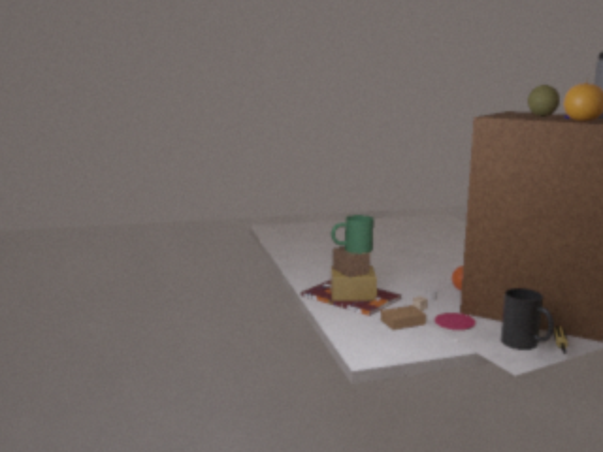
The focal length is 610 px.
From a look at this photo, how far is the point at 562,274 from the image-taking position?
1215 mm

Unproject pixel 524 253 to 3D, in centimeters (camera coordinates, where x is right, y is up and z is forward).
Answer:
(47.9, -6.0, 125.0)

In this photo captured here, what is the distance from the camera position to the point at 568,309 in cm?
122.4

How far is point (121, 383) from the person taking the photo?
279.3cm

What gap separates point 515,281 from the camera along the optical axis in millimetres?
1273

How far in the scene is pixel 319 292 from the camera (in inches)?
57.78

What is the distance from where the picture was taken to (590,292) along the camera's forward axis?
1192 millimetres

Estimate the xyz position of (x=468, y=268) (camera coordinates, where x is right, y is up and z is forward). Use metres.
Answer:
(0.378, -0.096, 1.326)

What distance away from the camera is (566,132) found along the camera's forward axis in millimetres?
1157

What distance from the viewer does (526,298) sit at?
3.983 feet
